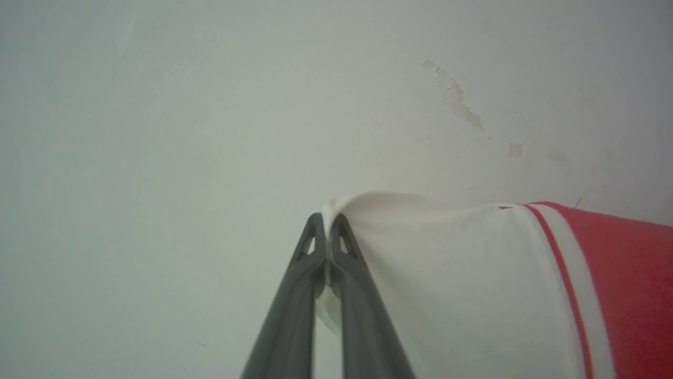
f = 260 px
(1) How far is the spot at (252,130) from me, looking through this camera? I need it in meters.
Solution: 0.324
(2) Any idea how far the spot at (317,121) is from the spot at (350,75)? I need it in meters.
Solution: 0.072
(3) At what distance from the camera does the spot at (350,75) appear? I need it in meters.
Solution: 0.324
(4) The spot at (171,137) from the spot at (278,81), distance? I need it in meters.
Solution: 0.152
